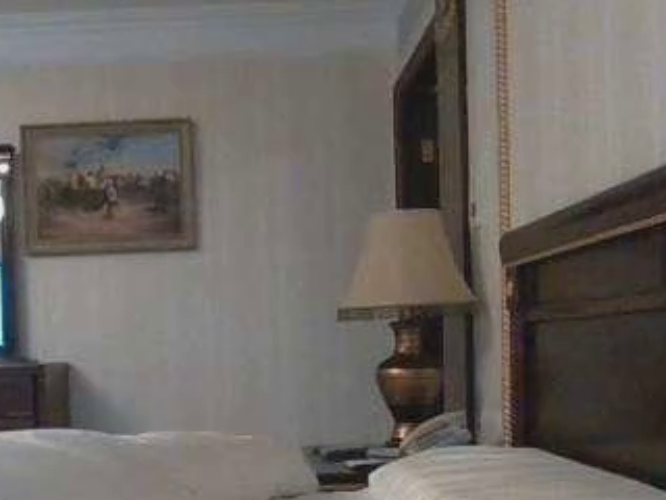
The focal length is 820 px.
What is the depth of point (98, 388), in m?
3.813
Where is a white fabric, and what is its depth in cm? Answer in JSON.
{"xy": [506, 498], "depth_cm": 125.0}
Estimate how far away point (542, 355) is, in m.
1.870
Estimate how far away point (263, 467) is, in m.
1.605
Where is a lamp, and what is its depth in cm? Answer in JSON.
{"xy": [408, 280], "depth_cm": 235.1}
